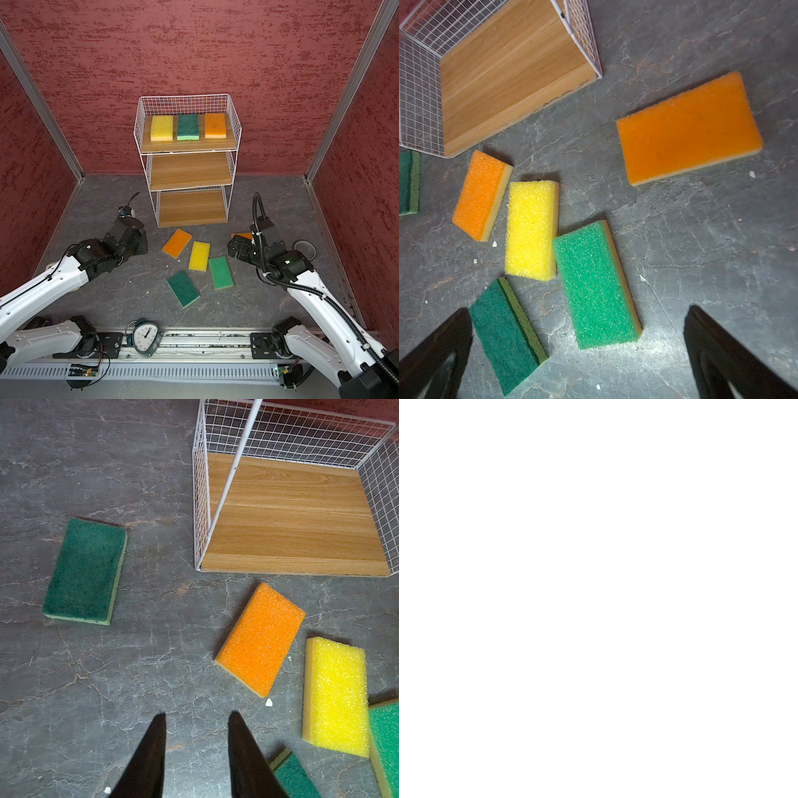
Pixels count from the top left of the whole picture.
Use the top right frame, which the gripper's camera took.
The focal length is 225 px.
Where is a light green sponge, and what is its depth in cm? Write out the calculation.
Position in the image: (596, 285)
Endpoints: (566, 297), (626, 278)
Span in the image = sqrt((626 - 566)^2 + (297 - 278)^2) = 63 px
Actual span: about 7.1 cm
Depth = focal length * actual span / span in the image = 225 * 7.1 / 63 = 25.4 cm
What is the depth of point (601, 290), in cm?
23.8
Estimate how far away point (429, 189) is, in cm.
42.8
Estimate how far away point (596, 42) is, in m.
0.29
